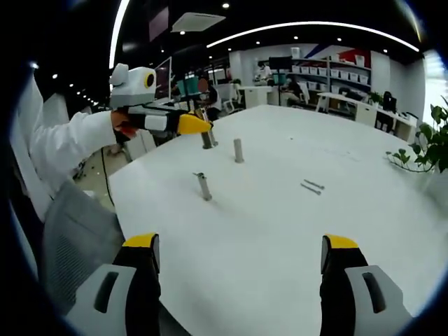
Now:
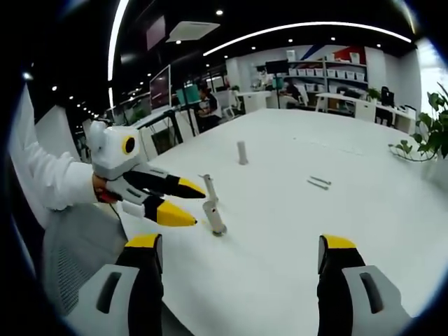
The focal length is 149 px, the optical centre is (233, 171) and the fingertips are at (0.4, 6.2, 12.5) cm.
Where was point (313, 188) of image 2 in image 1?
[306, 191]
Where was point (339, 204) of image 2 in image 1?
[331, 210]
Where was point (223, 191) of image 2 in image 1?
[218, 188]
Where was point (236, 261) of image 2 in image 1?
[229, 258]
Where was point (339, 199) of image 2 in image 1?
[332, 203]
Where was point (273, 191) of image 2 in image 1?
[266, 192]
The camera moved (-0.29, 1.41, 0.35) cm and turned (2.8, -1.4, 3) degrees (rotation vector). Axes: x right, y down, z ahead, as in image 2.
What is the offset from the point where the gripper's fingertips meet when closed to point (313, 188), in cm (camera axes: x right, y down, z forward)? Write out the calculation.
In image 1: (306, 191)
Lens distortion: too large to triangulate
Depth by eye ≈ 28.5 cm
Right of the camera ≈ 17.1 cm
Down from the camera ≈ 3.5 cm
Offset = (right, down, depth) - fingertips = (17.1, 3.5, 28.5) - (0.4, 6.2, 12.5) = (16.7, -2.7, 16.0) cm
Between the fingers? no
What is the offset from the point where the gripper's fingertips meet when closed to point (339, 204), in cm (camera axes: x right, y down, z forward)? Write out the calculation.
In image 1: (331, 210)
Lens distortion: too large to triangulate
Depth by eye ≈ 22.8 cm
Right of the camera ≈ 20.3 cm
Down from the camera ≈ 6.3 cm
Offset = (right, down, depth) - fingertips = (20.3, 6.3, 22.8) - (0.4, 6.2, 12.5) = (19.9, 0.1, 10.3) cm
Between the fingers? no
